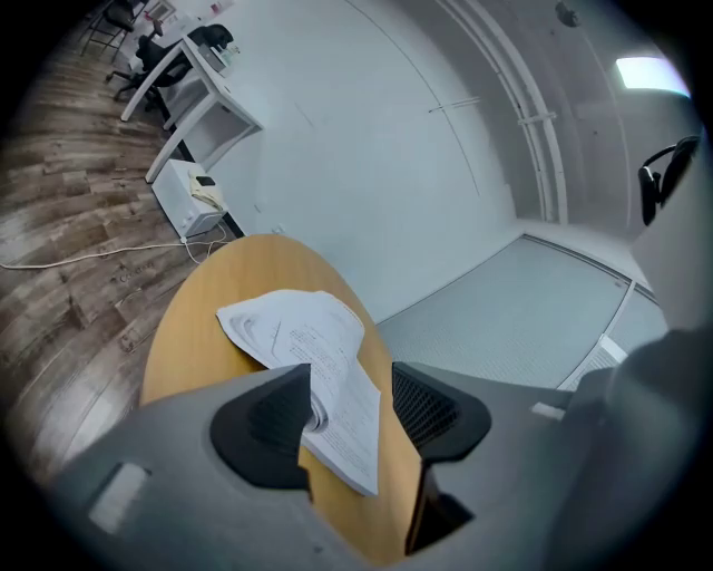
Input: Which one is farther, camera-wise: the spot at pixel (393, 280) or the spot at pixel (482, 298)? Answer in a sentence.
Output: My answer is the spot at pixel (393, 280).
Input: In this image, which is closer: the spot at pixel (302, 331) or the spot at pixel (428, 170)? Answer in a sentence.
Output: That's the spot at pixel (302, 331).
Input: Need to know the nearer one: the spot at pixel (254, 257) or the spot at pixel (386, 299). Tell me briefly.
Output: The spot at pixel (254, 257), I think.
Input: Tell me the distance from the viewpoint to the spot at pixel (246, 148). Round it. Tell me briefly.
Output: 1.00 meters.
Input: I'm wondering how far the spot at pixel (386, 299) is from the spot at pixel (393, 280). Round it. Tell me briefly.
Output: Around 0.19 meters.
Input: Roughly how far is the spot at pixel (302, 331) from the spot at pixel (482, 298) in the actual scene? Round it. Tell me briefly.
Output: approx 1.28 meters
